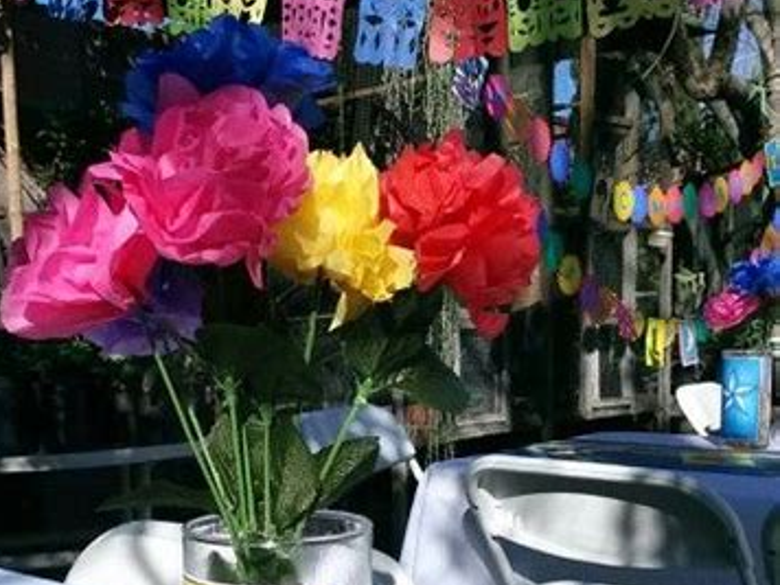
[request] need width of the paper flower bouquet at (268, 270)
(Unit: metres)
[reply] About 0.23 m across.
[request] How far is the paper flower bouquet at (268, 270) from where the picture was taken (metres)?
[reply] It's roughly 0.93 m from the lens.
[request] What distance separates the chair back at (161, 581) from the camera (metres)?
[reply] About 2.00 m from the camera.
